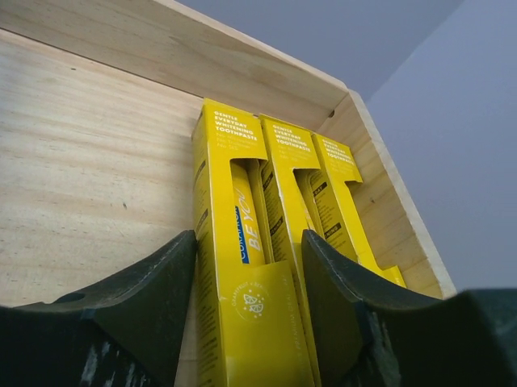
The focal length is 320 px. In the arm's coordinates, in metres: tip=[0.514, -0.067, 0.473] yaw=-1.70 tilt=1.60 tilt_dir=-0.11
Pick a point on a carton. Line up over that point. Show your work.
Carton: at (252, 344)
Spot straight below the gripper: (245, 239)
Error right in the picture: about 0.001 m
Error up in the picture: about -0.049 m
Picture right, in the arm's axes = (cos(yaw), sin(yaw)) = (cos(-1.70), sin(-1.70)) = (-0.129, -0.992)
Picture up, in the arm's axes = (-sin(yaw), cos(yaw)) = (0.992, -0.129)
Move = error right * picture right + error up * picture up = 0.001 * (-0.129, -0.992) + (-0.049) * (0.992, -0.129) = (-0.049, 0.005) m
New position = tip + move = (0.514, -0.067) + (-0.049, 0.005) = (0.465, -0.062) m
Length of the move = sqrt((-0.049)^2 + 0.005^2) = 0.049 m
Lined up before moving (within 0.02 m)? 0.049 >= 0.02, so no
